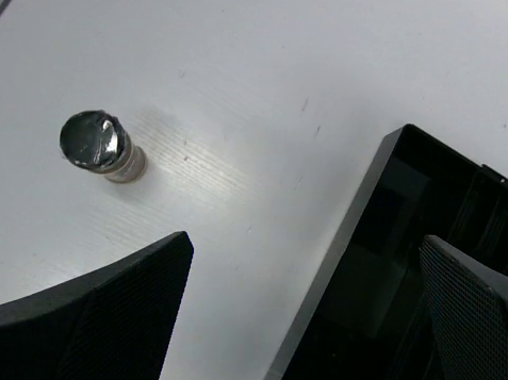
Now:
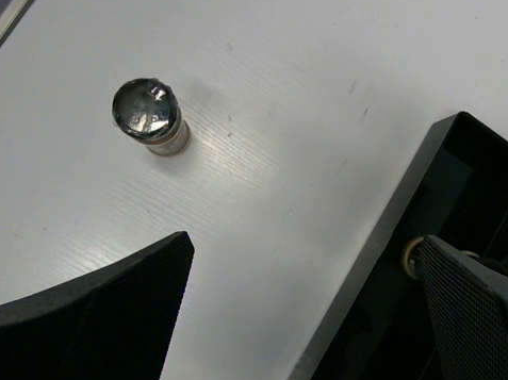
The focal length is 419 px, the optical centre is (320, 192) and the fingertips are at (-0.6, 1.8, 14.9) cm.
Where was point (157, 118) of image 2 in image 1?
[105, 149]
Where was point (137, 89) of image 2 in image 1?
[84, 122]
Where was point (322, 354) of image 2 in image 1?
[285, 367]
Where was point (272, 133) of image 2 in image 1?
[228, 155]
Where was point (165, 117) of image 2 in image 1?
[113, 147]
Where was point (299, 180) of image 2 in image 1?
[257, 198]
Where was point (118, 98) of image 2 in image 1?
[65, 131]
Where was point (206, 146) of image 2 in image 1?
[162, 171]
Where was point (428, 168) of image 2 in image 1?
[379, 180]
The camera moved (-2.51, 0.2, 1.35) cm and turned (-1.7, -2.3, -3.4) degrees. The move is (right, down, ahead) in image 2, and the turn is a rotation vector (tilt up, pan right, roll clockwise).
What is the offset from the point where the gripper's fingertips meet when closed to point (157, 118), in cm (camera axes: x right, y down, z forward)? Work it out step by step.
In image 1: (105, 149)
Lens distortion: small
Corrected for the turn = (105, 149) rotated by (1.7, 2.3, 3.4) degrees = (128, 125)
Shift in x = 128 - 157 = -29 px
Pixels from centre = 128 - 320 = -192 px
Depth = (focal length · move right - pixels from centre · move ahead) / shift = (419 · (-2.51) - (-192) · 1.35) / (-29) = (-1051.69 - (-259.2)) / (-29) = -792.49 / (-29) = 27.3 cm
Right of the camera = (x - centre x) · depth / focal length = (157 - 320) · 27.3 / 419 = -10.6 cm
Down from the camera = (y - centre y) · depth / focal length = (118 - 192) · 27.3 / 419 = -4.8 cm
Offset = (right, down, depth) - fingertips = (-10.6, -4.8, 27.3) - (-0.6, 1.8, 14.9) = (-10.0, -6.6, 12.4) cm
Between the fingers? no
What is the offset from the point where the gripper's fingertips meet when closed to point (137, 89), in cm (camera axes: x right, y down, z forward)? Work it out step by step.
In image 1: (84, 122)
Lens distortion: small
Corrected for the turn = (84, 122) rotated by (1.7, 2.3, 3.4) degrees = (109, 98)
Shift in x = 109 - 137 = -28 px
Pixels from centre = 109 - 320 = -211 px
Depth = (focal length · move right - pixels from centre · move ahead) / shift = (419 · (-2.51) - (-211) · 1.35) / (-28) = (-1051.69 - (-284.85)) / (-28) = -766.84 / (-28) = 27.4 cm
Right of the camera = (x - centre x) · depth / focal length = (137 - 320) · 27.4 / 419 = -12.0 cm
Down from the camera = (y - centre y) · depth / focal length = (89 - 192) · 27.4 / 419 = -6.7 cm
Offset = (right, down, depth) - fingertips = (-12.0, -6.7, 27.4) - (-0.6, 1.8, 14.9) = (-11.4, -8.5, 12.5) cm
Between the fingers? no
